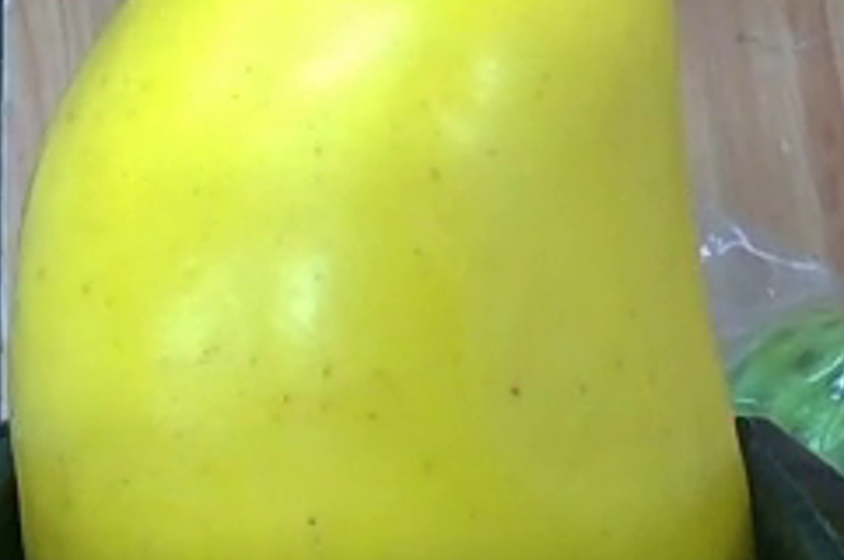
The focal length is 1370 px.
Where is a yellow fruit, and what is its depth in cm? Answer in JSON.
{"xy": [386, 495], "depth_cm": 9.8}
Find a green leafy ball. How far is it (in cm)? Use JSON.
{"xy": [838, 379], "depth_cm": 34.3}
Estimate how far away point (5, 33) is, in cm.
44.7
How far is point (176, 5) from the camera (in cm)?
10.7
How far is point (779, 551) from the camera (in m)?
0.121
